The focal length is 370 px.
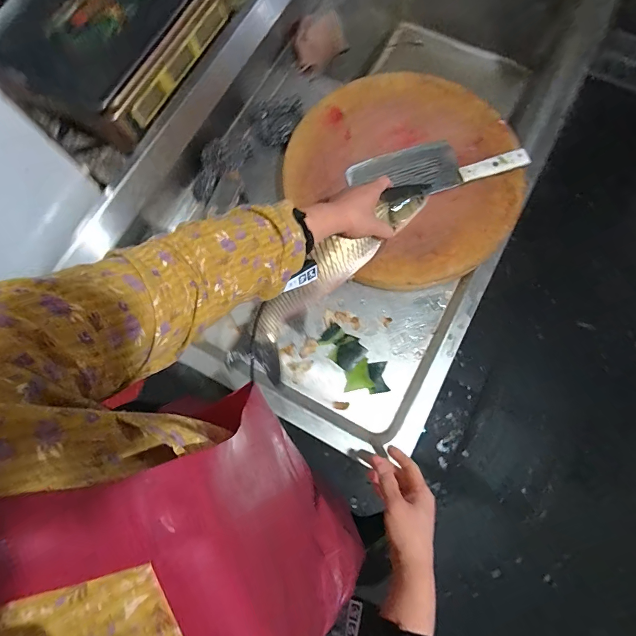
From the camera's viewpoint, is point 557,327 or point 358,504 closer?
point 358,504

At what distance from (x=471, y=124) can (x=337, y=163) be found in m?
0.253

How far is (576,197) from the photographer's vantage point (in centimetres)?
175.4

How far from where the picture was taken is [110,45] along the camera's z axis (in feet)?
1.890

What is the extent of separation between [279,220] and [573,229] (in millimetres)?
1816

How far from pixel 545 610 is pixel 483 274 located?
1.250 metres

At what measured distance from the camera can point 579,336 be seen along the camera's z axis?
1409mm

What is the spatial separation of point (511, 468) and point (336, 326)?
107.7 centimetres

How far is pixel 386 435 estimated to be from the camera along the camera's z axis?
0.595 metres

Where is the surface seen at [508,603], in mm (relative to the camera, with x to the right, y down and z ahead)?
(608, 914, 1196)

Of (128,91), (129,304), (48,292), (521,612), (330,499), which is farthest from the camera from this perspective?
(521,612)

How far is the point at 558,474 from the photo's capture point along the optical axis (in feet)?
4.242

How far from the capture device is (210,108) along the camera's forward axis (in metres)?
0.640

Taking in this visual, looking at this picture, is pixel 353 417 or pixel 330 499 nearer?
pixel 353 417

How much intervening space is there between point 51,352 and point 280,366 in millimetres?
424

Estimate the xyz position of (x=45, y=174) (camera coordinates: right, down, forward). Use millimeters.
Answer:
(-353, -186, 484)

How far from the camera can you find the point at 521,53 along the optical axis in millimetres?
1028

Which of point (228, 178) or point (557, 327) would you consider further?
point (557, 327)

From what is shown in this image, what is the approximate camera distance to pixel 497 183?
636 millimetres

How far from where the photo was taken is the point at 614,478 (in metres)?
1.489

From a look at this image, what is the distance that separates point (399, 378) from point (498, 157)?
41.2cm

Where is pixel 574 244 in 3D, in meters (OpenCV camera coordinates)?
(1.166, -0.336, 1.705)

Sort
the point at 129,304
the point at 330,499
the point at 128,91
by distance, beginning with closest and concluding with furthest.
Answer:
the point at 129,304 < the point at 128,91 < the point at 330,499
